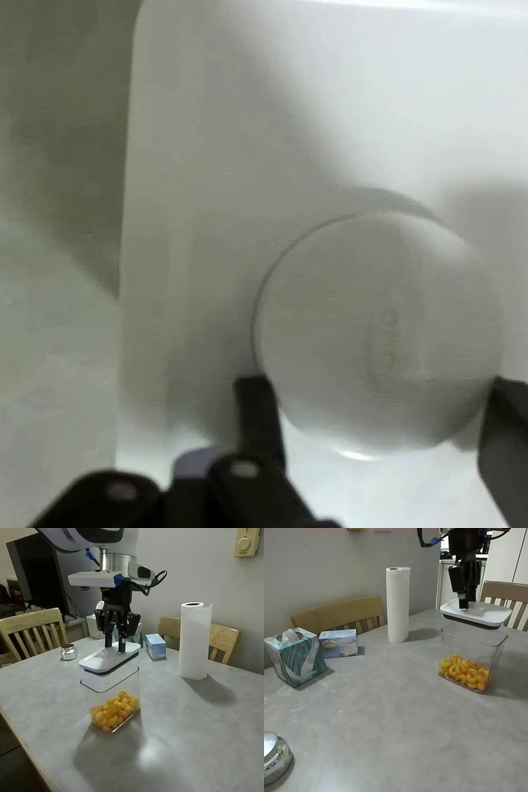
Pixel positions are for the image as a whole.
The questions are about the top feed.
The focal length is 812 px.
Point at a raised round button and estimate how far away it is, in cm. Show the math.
Location: (379, 326)
Endpoints: (256, 358), (499, 310)
Size in pixels = √((499 − 256)² + (358 − 310)²) = 248 px
Real size ≈ 5.1 cm
Depth = focal length × real size ÷ size in pixels = 812 × 5.1 ÷ 248 = 16.7 cm
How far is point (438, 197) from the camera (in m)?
0.172
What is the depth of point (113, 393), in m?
0.393
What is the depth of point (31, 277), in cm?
38.4
